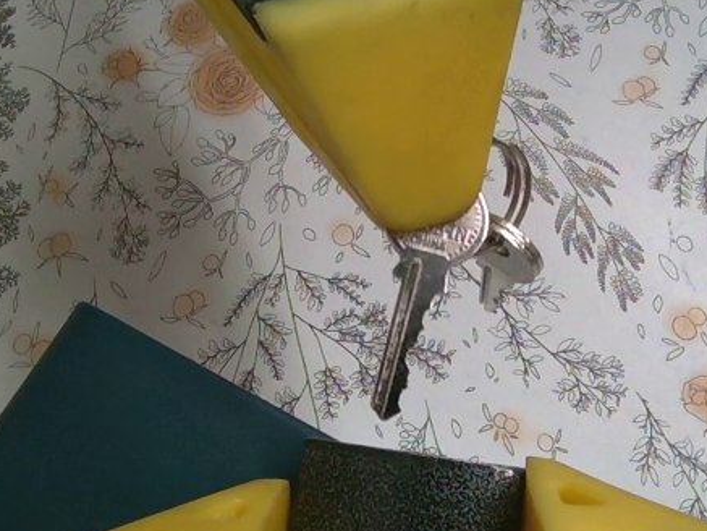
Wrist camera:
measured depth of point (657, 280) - 8.8in.
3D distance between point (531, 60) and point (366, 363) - 5.8in.
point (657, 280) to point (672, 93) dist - 3.2in.
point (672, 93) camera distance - 9.8in.
